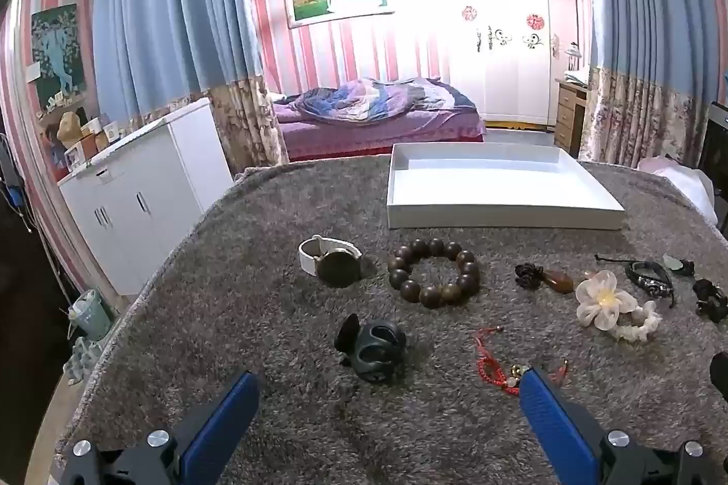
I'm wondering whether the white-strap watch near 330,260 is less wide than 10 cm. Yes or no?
Yes.
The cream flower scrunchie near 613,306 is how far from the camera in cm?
23.1 cm.
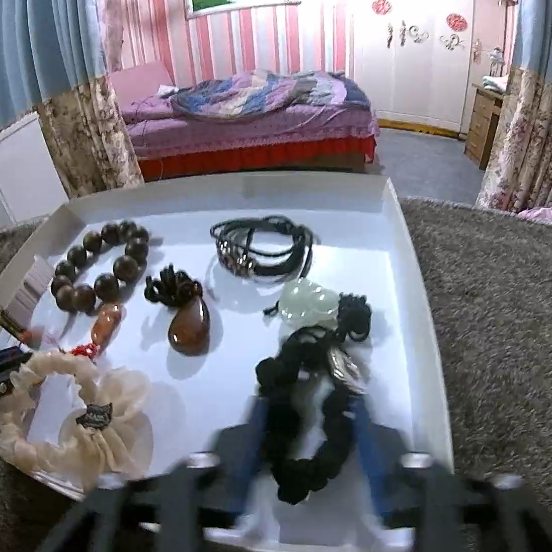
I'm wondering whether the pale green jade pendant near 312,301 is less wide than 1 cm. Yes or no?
No.
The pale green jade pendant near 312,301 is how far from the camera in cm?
17.1 cm.
